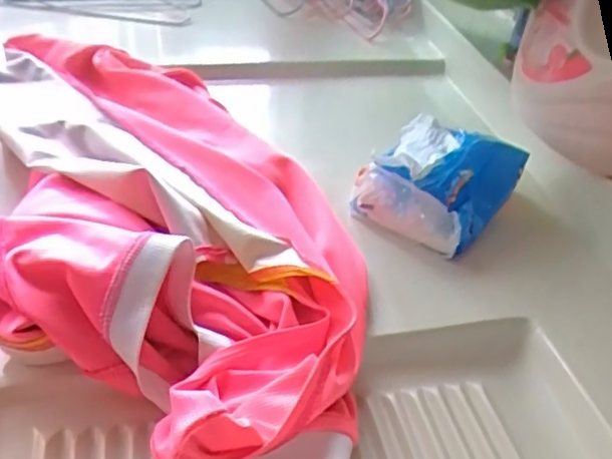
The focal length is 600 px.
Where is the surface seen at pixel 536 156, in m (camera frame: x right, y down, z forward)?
(0.203, -0.064, 0.533)

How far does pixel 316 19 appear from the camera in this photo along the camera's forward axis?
0.768 m

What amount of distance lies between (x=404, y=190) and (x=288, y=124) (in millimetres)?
280

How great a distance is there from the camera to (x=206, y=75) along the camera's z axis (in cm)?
66.1

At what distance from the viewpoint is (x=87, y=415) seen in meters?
0.351

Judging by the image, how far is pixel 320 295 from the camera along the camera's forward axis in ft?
1.273

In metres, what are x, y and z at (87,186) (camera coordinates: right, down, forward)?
(-0.158, -0.031, 0.437)

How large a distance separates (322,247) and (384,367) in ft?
0.317

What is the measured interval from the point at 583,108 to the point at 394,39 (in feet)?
1.017

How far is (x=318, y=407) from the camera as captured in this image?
32.3cm

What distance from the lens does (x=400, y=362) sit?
410 millimetres

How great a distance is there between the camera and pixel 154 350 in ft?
1.185

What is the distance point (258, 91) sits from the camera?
69.9 cm

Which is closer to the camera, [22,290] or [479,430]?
[22,290]

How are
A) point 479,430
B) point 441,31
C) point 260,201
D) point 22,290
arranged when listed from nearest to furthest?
point 22,290 < point 479,430 < point 260,201 < point 441,31

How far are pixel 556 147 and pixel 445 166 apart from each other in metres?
0.122

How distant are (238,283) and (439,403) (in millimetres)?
157

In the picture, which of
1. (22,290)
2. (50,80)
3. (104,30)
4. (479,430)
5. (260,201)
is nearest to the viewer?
(22,290)

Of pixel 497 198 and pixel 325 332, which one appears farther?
pixel 497 198

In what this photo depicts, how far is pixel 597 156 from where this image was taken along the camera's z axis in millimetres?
499

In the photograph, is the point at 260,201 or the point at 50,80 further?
the point at 50,80

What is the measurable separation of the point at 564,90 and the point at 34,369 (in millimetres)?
444

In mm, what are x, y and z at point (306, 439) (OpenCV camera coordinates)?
(0, 112, 322)
